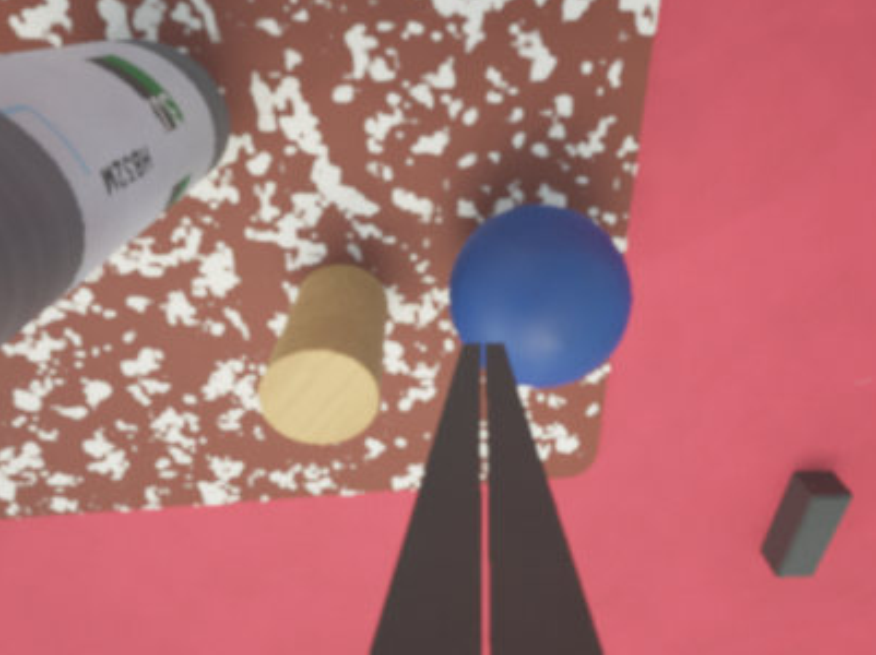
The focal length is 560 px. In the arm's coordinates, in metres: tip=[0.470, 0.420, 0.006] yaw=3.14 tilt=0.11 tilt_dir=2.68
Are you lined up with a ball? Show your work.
Ball: at (542, 293)
Where the gripper would land: (471, 299)
Gap right in the image ≈ 0.018 m
Gap up in the image ≈ 0.005 m
Image right, in the arm's axes = (cos(yaw), sin(yaw)) = (cos(3.14), sin(3.14)) = (-1.000, 0.002)
Image up, in the arm's axes = (-sin(yaw), cos(yaw)) = (-0.002, -1.000)
Move = gap right × image right + gap up × image up = 0.018 × (-1.000, 0.002) + 0.005 × (-0.002, -1.000) = (-0.018, -0.005) m
Target = tip + move = (0.470, 0.420) + (-0.018, -0.005) = (0.452, 0.415) m
Distance to move = √((-0.018)² + (-0.005)²) = 0.019 m
Lined up (within 0.02 m)? 0.019 < 0.02, so yes
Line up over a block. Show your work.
Block: at (805, 522)
Where the gripper would land: (471, 299)
Gap right in the image ≈ 0.153 m
Gap up in the image ≈ -0.144 m
Image right, in the arm's axes = (cos(yaw), sin(yaw)) = (cos(3.14), sin(3.14)) = (-1.000, 0.002)
Image up, in the arm's axes = (-sin(yaw), cos(yaw)) = (-0.002, -1.000)
Move = gap right × image right + gap up × image up = 0.153 × (-1.000, 0.002) + (-0.144) × (-0.002, -1.000) = (-0.153, 0.144) m
Target = tip + move = (0.470, 0.420) + (-0.153, 0.144) = (0.317, 0.564) m
Distance to move = √((-0.153)² + 0.144²) = 0.210 m
Lined up to begin with (within 0.02 m)? 0.210 ≥ 0.02, so no
